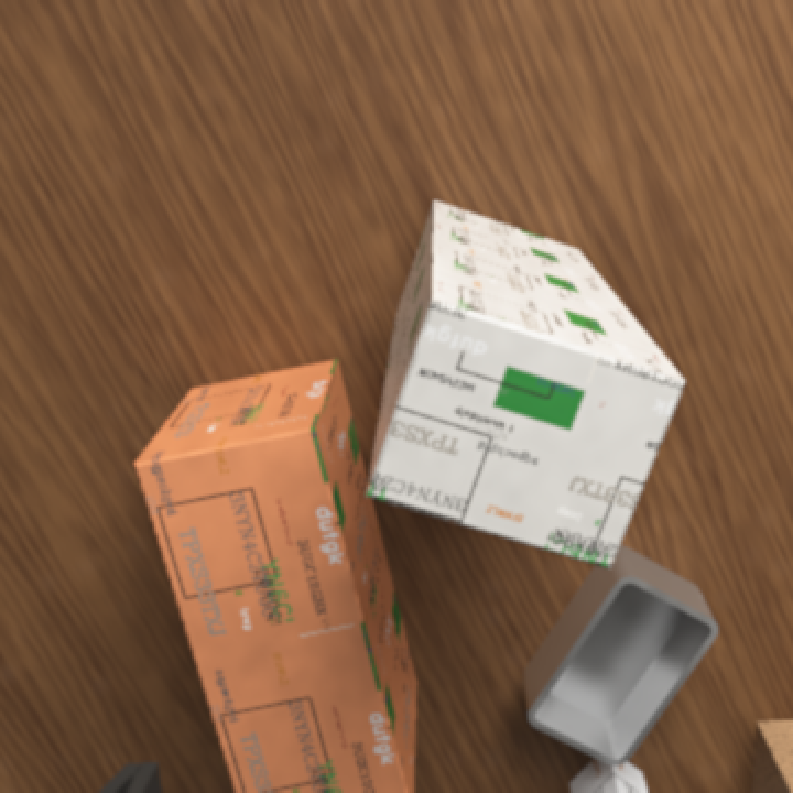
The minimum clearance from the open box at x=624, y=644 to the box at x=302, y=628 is 1.8 in.
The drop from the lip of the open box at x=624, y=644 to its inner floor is 1.1 in.
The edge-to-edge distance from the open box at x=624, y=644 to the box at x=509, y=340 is 3.4 in.
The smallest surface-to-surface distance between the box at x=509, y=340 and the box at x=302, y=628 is 1.1 in.
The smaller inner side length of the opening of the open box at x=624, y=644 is 1.7 in.
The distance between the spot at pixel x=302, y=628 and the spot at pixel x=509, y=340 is 6.8 in.
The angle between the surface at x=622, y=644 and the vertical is 90°.
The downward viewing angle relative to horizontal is 74°.
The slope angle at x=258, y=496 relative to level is 0°.
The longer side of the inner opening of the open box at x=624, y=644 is 2.8 in.
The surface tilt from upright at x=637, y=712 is 1°.
